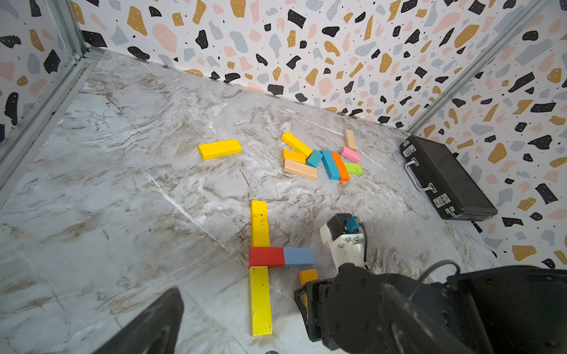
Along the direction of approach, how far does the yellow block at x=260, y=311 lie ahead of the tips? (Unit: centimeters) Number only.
12.1

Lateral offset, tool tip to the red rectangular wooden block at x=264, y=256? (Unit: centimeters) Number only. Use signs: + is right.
-2.6

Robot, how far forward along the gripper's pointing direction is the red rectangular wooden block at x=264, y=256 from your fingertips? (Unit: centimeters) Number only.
19.0

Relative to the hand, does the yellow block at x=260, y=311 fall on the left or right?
left

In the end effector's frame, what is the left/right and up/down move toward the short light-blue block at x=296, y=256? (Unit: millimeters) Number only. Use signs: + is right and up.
[30, -184]

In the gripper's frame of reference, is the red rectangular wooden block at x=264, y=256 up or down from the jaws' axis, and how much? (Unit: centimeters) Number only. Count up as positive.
-16.8

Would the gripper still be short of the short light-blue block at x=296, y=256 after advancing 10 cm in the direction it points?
Yes.

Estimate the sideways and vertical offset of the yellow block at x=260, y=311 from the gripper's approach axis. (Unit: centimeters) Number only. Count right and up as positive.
[-2.8, -20.3]

